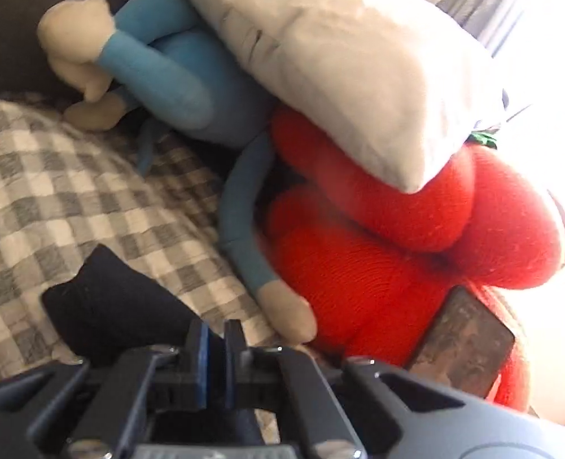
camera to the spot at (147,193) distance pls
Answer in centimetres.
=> 30.1 centimetres
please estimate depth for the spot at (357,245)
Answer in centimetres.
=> 34.3 centimetres
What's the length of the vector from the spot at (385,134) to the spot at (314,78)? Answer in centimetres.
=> 5.9 centimetres
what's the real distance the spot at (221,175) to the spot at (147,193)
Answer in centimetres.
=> 14.9 centimetres
